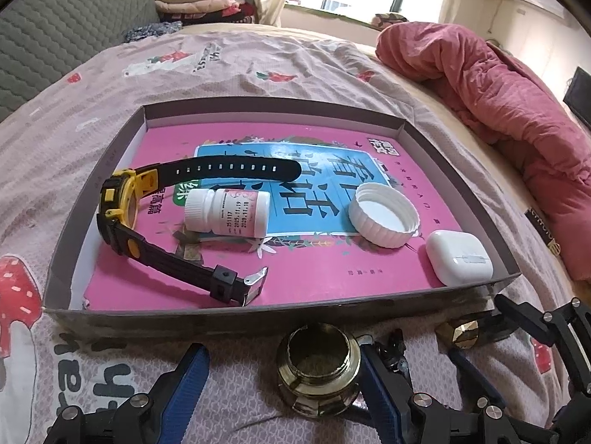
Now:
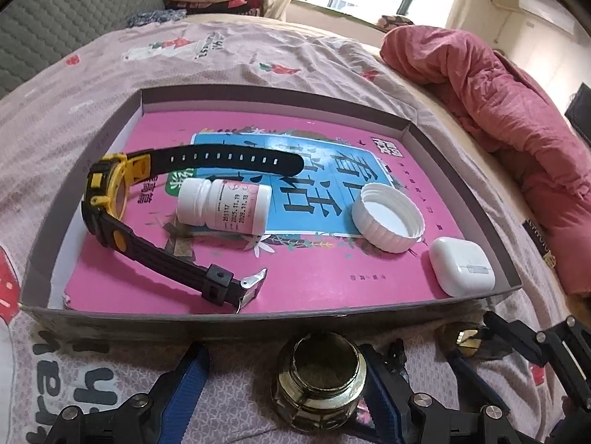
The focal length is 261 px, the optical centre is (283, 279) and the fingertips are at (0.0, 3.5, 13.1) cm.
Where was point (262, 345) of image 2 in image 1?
[265, 338]
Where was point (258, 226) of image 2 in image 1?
[260, 230]
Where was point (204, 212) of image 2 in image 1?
[209, 219]
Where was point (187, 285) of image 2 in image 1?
[196, 285]
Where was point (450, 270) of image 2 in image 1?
[446, 261]
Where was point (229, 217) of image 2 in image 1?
[232, 223]
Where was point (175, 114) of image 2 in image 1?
[178, 128]
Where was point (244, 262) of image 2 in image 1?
[247, 263]
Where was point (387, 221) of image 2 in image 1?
[382, 218]
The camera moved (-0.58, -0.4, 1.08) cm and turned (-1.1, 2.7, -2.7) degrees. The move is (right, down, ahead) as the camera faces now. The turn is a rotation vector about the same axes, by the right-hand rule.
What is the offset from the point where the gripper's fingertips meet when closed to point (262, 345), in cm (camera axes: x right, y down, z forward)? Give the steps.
Match in image 1: (265, 338)
Lens distortion: small
Without the rotation = (265, 338) rotated by (1.1, -2.7, 2.7) degrees = (250, 332)
Shift in y = 332 - 345 = -13 px
Pixels from centre = 332 - 279 = 53 px
Depth = (focal length * move down - pixels from centre * move ahead) / shift = (261 * (-0.4) - 53 * 1.08) / (-13) = (-104.4 - 57.24) / (-13) = -161.64 / (-13) = 12.4 cm
Right of the camera = (x - centre x) * depth / focal length = (262 - 283) * 12.4 / 261 = -1.0 cm
Down from the camera = (y - centre y) * depth / focal length = (345 - 279) * 12.4 / 261 = 3.1 cm
From the fingertips = (right, down, depth) - fingertips = (-1.0, 3.1, 12.4) - (0.0, 3.5, 13.1) = (-1.0, -0.4, -0.7) cm
Between the fingers? yes
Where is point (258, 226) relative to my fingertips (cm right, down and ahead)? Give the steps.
Match in image 1: (260, 230)
Lens distortion: small
Without the rotation = (260, 230) rotated by (1.1, -2.7, 2.7) degrees = (250, 223)
Shift in x = 250 - 258 = -8 px, too small to triangulate
Estimated depth ~ 12.7 cm
Right of the camera = (x - centre x) * depth / focal length = (258 - 283) * 12.7 / 261 = -1.2 cm
Down from the camera = (y - centre y) * depth / focal length = (226 - 279) * 12.7 / 261 = -2.6 cm
From the fingertips = (right, down, depth) - fingertips = (-1.2, -2.6, 12.7) - (0.0, 3.5, 13.1) = (-1.2, -6.1, -0.4) cm
Between the fingers? no
